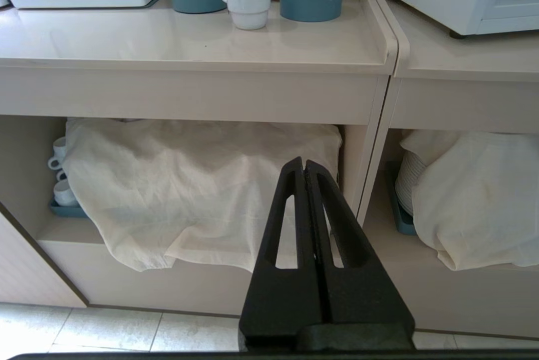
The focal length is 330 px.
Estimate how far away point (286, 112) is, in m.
0.514
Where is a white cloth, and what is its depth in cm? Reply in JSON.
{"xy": [172, 178], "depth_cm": 76.9}
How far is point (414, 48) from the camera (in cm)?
48.9
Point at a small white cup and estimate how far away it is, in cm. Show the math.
Pixel: (63, 194)
Edges: (57, 182), (68, 206)
Size in pixels = √((68 - 57)² + (206 - 182)²) = 26 px
Real size ≈ 7.0 cm
Distance from the camera = focal length · real size / size in pixels = 330 · 7.0 / 26 = 88.8 cm
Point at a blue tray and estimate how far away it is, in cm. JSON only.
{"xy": [405, 226], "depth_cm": 81.9}
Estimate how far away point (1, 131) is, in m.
0.730
